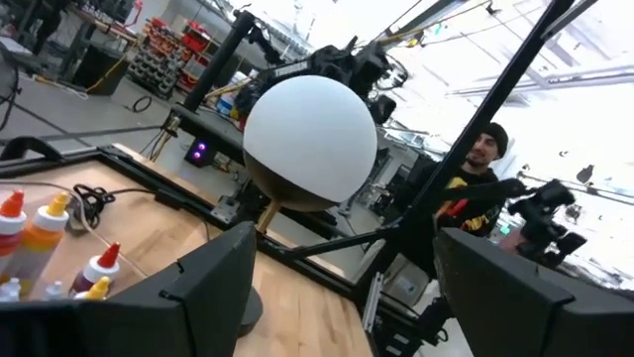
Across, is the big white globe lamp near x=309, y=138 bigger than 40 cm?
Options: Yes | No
No
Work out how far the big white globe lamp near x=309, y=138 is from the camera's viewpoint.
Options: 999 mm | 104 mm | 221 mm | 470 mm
470 mm
